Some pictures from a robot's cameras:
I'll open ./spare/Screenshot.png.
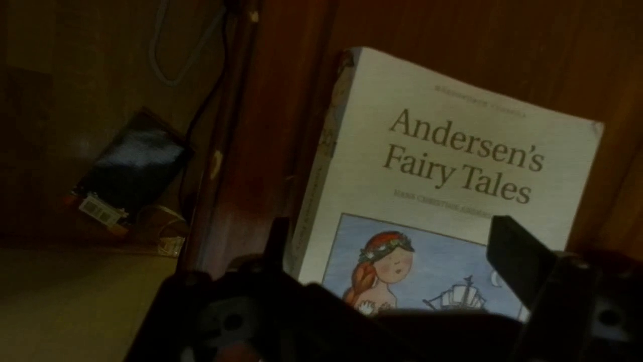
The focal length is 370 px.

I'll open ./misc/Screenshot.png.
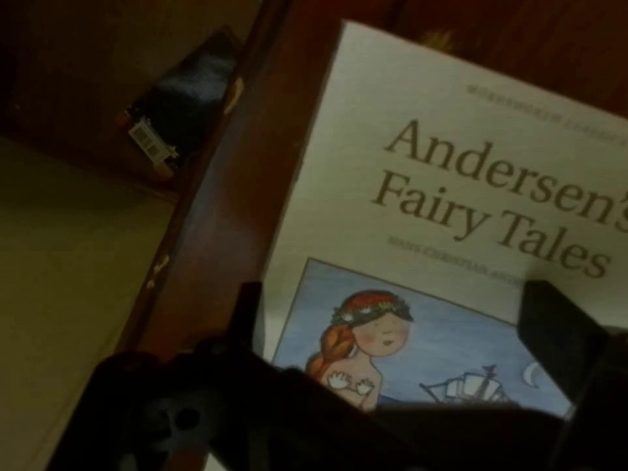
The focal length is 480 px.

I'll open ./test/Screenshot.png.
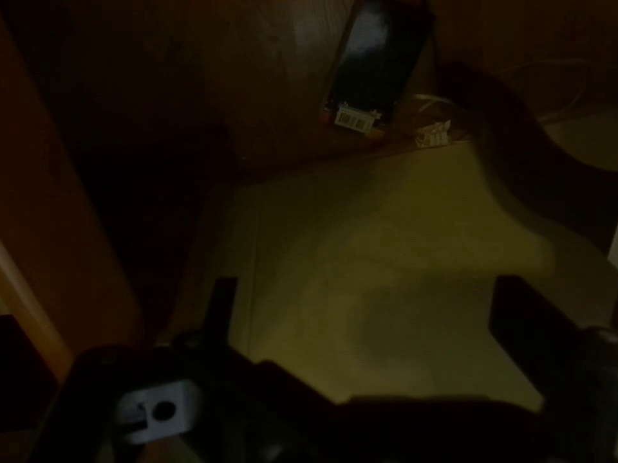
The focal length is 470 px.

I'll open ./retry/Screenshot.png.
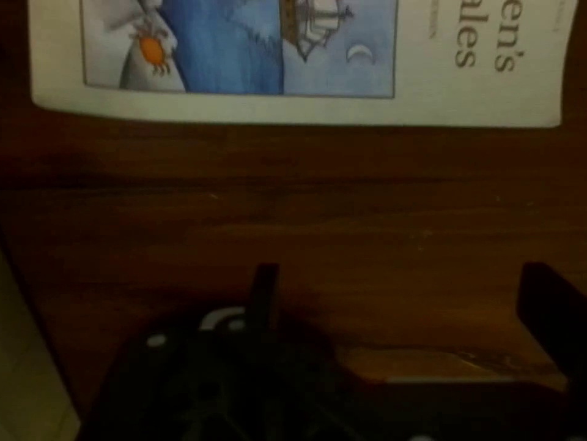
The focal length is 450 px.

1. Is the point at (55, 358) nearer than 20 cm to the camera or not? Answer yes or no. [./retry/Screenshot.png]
No.
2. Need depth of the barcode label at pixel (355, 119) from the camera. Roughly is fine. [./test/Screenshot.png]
Close to 75 cm.
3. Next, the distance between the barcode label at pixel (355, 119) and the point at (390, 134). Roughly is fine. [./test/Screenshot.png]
Around 6 cm.
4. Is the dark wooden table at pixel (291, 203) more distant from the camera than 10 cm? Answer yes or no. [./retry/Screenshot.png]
Yes.
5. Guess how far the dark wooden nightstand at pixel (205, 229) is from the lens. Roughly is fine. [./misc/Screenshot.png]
It's 18 cm away.
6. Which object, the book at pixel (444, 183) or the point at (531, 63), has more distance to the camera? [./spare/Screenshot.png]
The point at (531, 63) is farther.
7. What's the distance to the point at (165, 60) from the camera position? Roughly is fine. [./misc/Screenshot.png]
I'd say 65 cm.
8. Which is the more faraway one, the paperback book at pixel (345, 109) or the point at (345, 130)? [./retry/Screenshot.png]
The point at (345, 130) lies farther out.
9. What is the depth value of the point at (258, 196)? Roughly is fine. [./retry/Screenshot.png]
Around 24 cm.
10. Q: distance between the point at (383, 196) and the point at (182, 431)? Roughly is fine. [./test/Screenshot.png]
That's roughly 58 cm.
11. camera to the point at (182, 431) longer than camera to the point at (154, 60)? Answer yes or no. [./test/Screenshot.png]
No.
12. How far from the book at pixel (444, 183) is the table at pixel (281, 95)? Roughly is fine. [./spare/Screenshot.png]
Estimated: 9 cm.
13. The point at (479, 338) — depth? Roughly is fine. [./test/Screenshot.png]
Estimated at 43 cm.
